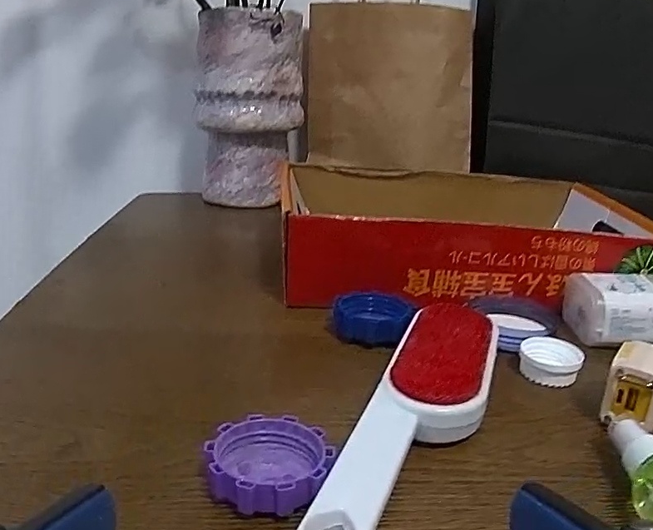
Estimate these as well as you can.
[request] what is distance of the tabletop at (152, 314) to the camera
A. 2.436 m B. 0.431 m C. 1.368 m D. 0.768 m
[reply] B. 0.431 m
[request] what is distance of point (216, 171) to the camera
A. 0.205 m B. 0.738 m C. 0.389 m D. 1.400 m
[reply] B. 0.738 m
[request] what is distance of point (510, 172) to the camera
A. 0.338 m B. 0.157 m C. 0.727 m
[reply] C. 0.727 m
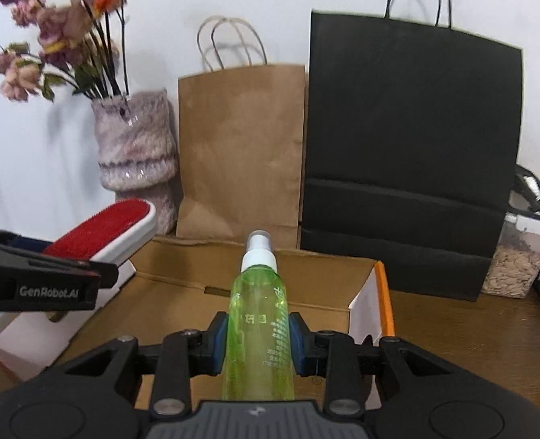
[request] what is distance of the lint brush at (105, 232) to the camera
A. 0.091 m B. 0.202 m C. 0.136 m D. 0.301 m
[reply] B. 0.202 m
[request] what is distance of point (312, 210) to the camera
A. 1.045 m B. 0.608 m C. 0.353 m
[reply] C. 0.353 m
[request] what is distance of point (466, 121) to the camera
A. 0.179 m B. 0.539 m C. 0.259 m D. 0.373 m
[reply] C. 0.259 m
